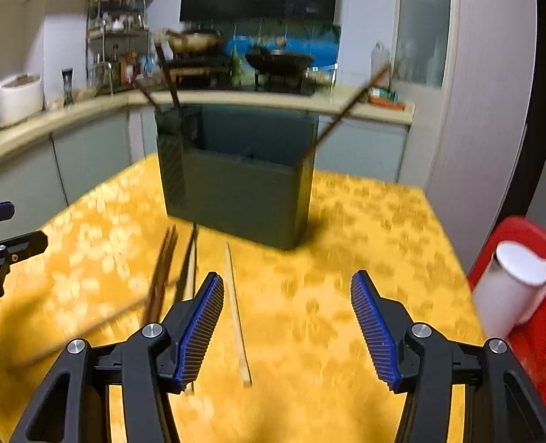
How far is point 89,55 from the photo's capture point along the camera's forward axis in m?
1.037

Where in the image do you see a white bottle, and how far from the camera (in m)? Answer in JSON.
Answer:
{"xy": [513, 283], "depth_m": 0.341}

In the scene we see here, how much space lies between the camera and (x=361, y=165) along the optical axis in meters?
1.002

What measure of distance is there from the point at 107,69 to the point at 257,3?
835 mm

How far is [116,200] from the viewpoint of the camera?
0.443 m

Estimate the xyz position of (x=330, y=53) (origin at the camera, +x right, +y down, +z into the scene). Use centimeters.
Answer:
(29.9, -90.3, 126.0)

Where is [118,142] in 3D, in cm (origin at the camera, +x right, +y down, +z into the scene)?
(-69.7, -34.3, 106.1)

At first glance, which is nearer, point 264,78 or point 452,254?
point 452,254

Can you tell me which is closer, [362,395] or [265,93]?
[362,395]

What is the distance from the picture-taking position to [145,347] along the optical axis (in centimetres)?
6.9

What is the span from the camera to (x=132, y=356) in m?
0.064

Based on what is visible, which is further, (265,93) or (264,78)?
(264,78)

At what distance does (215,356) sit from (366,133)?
3.037ft

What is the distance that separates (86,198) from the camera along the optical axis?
44.4cm

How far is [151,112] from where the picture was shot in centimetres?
104.2

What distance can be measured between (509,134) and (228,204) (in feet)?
2.713

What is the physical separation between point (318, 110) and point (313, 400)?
0.927 m

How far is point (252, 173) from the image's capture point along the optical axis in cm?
30.8
